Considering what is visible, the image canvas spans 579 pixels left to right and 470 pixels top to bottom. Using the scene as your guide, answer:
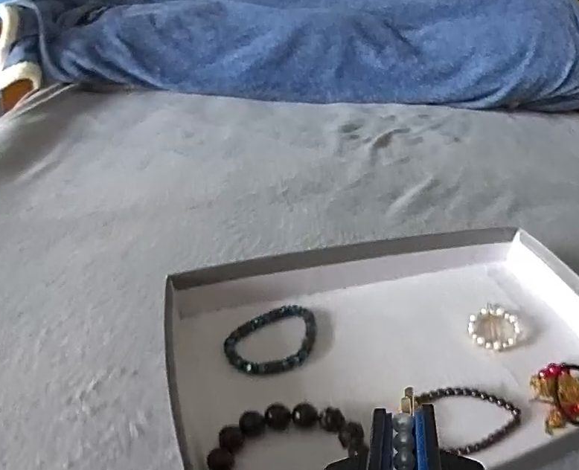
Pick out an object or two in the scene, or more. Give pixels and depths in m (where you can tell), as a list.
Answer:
- shallow white tray [330, 264]: 0.332 m
- grey bed cover [33, 340]: 0.297 m
- pearl ring [496, 330]
- heaped blue blanket [330, 28]: 0.883 m

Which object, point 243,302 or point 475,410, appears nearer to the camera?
point 475,410

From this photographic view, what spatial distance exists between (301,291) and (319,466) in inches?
5.60

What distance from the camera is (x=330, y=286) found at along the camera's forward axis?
0.340 metres

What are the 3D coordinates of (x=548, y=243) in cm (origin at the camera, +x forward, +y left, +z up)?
(42.5, -26.7, -0.2)

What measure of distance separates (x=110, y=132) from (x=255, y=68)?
34.0 cm

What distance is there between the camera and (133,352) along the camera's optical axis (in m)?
0.290

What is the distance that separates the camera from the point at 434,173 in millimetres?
553

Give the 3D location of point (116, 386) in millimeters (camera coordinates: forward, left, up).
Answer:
(265, 113, -88)

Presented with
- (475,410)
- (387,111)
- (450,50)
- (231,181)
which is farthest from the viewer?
(450,50)

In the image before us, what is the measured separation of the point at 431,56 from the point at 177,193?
67.8 centimetres

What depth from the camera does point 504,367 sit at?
0.890ft

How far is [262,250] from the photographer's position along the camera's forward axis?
15.69 inches

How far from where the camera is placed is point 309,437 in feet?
0.759

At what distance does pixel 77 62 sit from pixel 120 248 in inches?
24.72

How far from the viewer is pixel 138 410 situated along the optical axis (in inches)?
9.85

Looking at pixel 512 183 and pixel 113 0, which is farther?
pixel 113 0

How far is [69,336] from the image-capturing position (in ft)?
0.993
